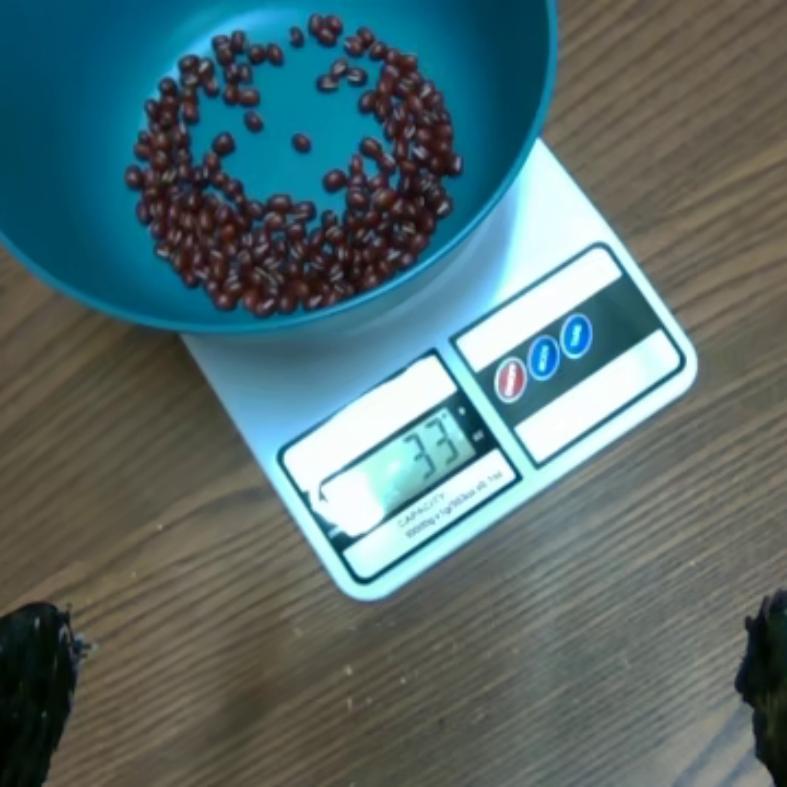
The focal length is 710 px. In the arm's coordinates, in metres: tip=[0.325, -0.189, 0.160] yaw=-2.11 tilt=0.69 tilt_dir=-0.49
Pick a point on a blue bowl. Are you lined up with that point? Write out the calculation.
Blue bowl: at (51, 66)
Where the gripper would land if it went straight down: (435, 597)
Error right in the picture ≈ -0.121 m
Error up in the picture ≈ 0.162 m
Picture right, in the arm's axes = (cos(yaw), sin(yaw)) = (cos(-2.11), sin(-2.11)) = (-0.513, -0.858)
Picture up, in the arm's axes = (-sin(yaw), cos(yaw)) = (0.858, -0.513)
Move = error right × picture right + error up × picture up = -0.121 × (-0.513, -0.858) + 0.162 × (0.858, -0.513) = (0.201, 0.021) m
New position = tip + move = (0.325, -0.189) + (0.201, 0.021) = (0.526, -0.168) m
Length of the move = √(0.201² + 0.021²) = 0.202 m
Lined up (within 0.02 m)? 0.202 ≥ 0.02, so no
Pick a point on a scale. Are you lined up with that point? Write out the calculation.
Scale: at (414, 414)
Where the gripper would land if it went straight down: (435, 597)
Error right in the picture ≈ -0.007 m
Error up in the picture ≈ 0.063 m
Picture right, in the arm's axes = (cos(yaw), sin(yaw)) = (cos(-2.11), sin(-2.11)) = (-0.513, -0.858)
Picture up, in the arm's axes = (-sin(yaw), cos(yaw)) = (0.858, -0.513)
Move = error right × picture right + error up × picture up = -0.007 × (-0.513, -0.858) + 0.063 × (0.858, -0.513) = (0.058, -0.026) m
New position = tip + move = (0.325, -0.189) + (0.058, -0.026) = (0.383, -0.215) m
Length of the move = √(0.058² + (-0.026)²) = 0.064 m
Lined up (within 0.02 m)? 0.064 ≥ 0.02, so no
